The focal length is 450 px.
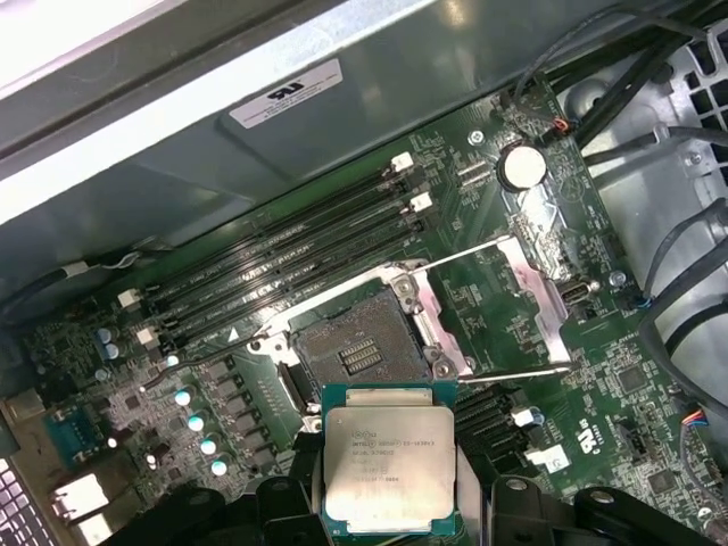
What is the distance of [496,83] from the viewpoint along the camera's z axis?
218mm

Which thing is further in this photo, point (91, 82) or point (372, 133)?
point (372, 133)

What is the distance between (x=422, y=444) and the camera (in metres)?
0.143

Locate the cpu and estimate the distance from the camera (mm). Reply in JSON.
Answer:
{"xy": [389, 460], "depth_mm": 143}

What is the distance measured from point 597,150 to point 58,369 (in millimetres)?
314

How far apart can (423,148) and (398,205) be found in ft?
0.104

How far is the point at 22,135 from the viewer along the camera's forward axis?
0.263 feet

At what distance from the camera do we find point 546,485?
0.239 m

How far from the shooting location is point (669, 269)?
240 mm

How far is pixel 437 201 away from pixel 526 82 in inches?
2.62

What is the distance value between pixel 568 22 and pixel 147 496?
30.5 centimetres

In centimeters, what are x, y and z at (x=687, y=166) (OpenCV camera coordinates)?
(17.1, -5.9, 23.5)

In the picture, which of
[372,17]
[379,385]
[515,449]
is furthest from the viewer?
[515,449]

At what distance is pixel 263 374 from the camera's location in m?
0.238

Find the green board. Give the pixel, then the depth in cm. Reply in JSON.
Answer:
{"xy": [637, 375], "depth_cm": 23.3}

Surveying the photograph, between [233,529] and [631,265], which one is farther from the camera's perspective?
[631,265]

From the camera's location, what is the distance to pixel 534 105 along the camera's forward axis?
22.3cm

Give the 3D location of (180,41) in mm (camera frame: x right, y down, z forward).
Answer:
(-32, -41, 78)

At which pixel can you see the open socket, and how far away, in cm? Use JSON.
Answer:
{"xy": [352, 353], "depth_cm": 23.4}

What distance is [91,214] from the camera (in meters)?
0.141
